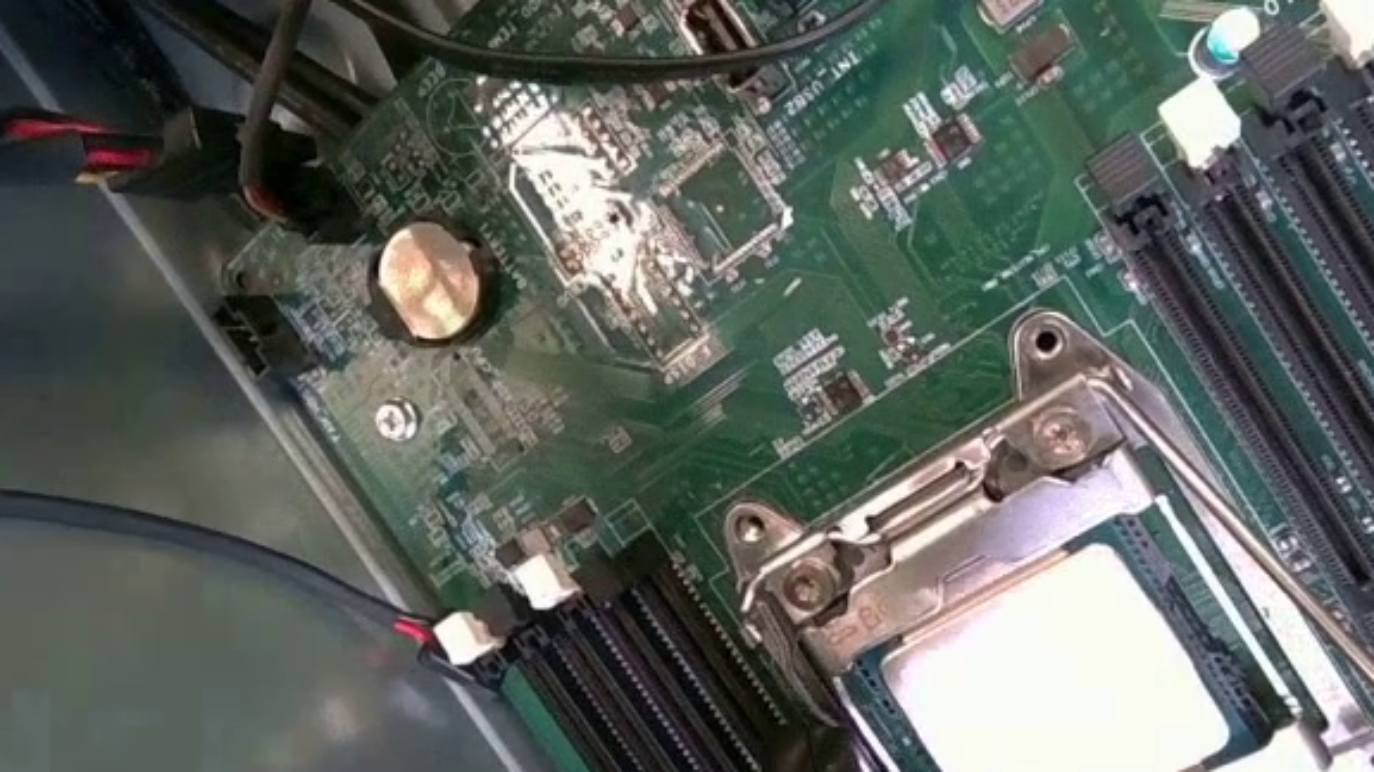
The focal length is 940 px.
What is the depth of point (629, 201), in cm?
15.4
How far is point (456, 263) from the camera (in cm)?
15.9
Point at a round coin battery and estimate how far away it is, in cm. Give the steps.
Location: (429, 284)
Endpoints: (389, 236), (475, 322)
Size in the image = √((475 − 389)² + (322 − 236)²) = 122 px
Actual size ≈ 2.1 cm
Distance = focal length × actual size ÷ size in the image = 940 × 2.1 ÷ 122 = 16.2 cm
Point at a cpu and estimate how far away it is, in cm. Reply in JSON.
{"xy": [1070, 685], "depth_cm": 14.6}
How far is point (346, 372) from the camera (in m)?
0.177
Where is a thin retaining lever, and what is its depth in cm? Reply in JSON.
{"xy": [1351, 656], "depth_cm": 11.4}
